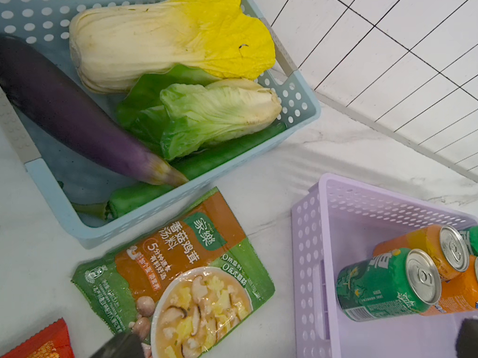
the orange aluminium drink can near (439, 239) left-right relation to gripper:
right
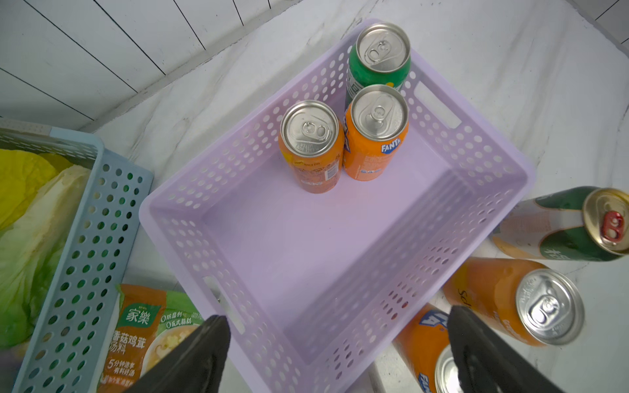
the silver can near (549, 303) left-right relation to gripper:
right
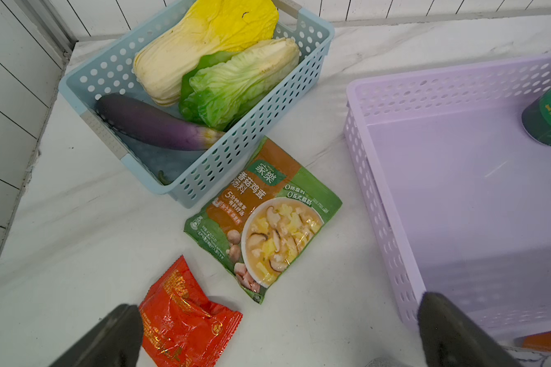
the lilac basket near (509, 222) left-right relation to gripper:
right
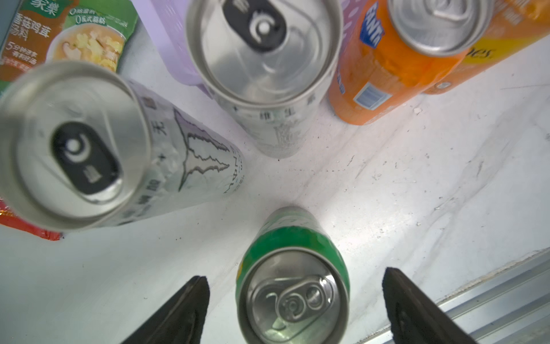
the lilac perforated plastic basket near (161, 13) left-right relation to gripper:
left
